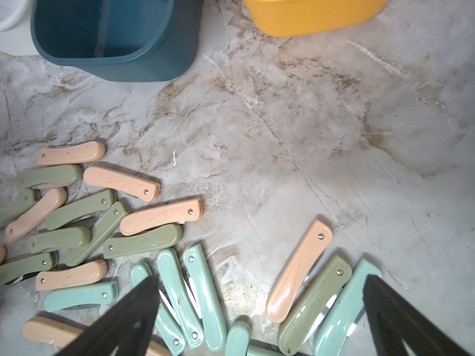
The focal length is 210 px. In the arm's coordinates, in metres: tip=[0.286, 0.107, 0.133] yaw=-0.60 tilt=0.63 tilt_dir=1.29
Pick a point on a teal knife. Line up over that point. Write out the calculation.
Teal knife: at (195, 261)
Spot straight below the gripper: (289, 237)
Offset right in the picture ≈ -0.098 m
Offset up in the picture ≈ -0.026 m
Picture right, in the arm's axes = (cos(yaw), sin(yaw)) = (cos(-0.60), sin(-0.60)) = (0.825, -0.565)
Picture up, in the arm's axes = (-sin(yaw), cos(yaw)) = (0.565, 0.825)
Move = offset right × picture right + offset up × picture up = -0.098 × (0.825, -0.565) + (-0.026) × (0.565, 0.825) = (-0.096, 0.034) m
Target = tip + move = (0.286, 0.107) + (-0.096, 0.034) = (0.190, 0.141) m
Length of the move = √((-0.096)² + 0.034²) = 0.102 m
Lined up to begin with (within 0.02 m)? 0.102 ≥ 0.02, so no
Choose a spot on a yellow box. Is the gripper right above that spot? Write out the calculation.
Yellow box: at (328, 5)
Spot straight below the gripper: (289, 237)
Offset right in the picture ≈ 0.038 m
Offset up in the picture ≈ 0.184 m
Picture right, in the arm's axes = (cos(yaw), sin(yaw)) = (cos(-0.60), sin(-0.60)) = (0.825, -0.565)
Picture up, in the arm's axes = (-sin(yaw), cos(yaw)) = (0.565, 0.825)
Move = offset right × picture right + offset up × picture up = 0.038 × (0.825, -0.565) + 0.184 × (0.565, 0.825) = (0.135, 0.130) m
Target = tip + move = (0.286, 0.107) + (0.135, 0.130) = (0.421, 0.237) m
Length of the move = √(0.135² + 0.130²) = 0.187 m
Lined up (within 0.02 m)? 0.187 ≥ 0.02, so no
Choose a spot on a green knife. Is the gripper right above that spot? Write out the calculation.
Green knife: at (305, 317)
Spot straight below the gripper: (289, 237)
Offset right in the picture ≈ 0.014 m
Offset up in the picture ≈ -0.065 m
Picture right, in the arm's axes = (cos(yaw), sin(yaw)) = (cos(-0.60), sin(-0.60)) = (0.825, -0.565)
Picture up, in the arm's axes = (-sin(yaw), cos(yaw)) = (0.565, 0.825)
Move = offset right × picture right + offset up × picture up = 0.014 × (0.825, -0.565) + (-0.065) × (0.565, 0.825) = (-0.025, -0.062) m
Target = tip + move = (0.286, 0.107) + (-0.025, -0.062) = (0.261, 0.045) m
Length of the move = √((-0.025)² + (-0.062)²) = 0.067 m
Lined up (within 0.02 m)? 0.067 ≥ 0.02, so no
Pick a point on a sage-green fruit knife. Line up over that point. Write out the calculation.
Sage-green fruit knife: at (78, 210)
Spot straight below the gripper: (289, 237)
Offset right in the picture ≈ -0.250 m
Offset up in the picture ≈ 0.019 m
Picture right, in the arm's axes = (cos(yaw), sin(yaw)) = (cos(-0.60), sin(-0.60)) = (0.825, -0.565)
Picture up, in the arm's axes = (-sin(yaw), cos(yaw)) = (0.565, 0.825)
Move = offset right × picture right + offset up × picture up = -0.250 × (0.825, -0.565) + 0.019 × (0.565, 0.825) = (-0.196, 0.157) m
Target = tip + move = (0.286, 0.107) + (-0.196, 0.157) = (0.090, 0.264) m
Length of the move = √((-0.196)² + 0.157²) = 0.251 m
Lined up to begin with (within 0.02 m)? 0.251 ≥ 0.02, so no
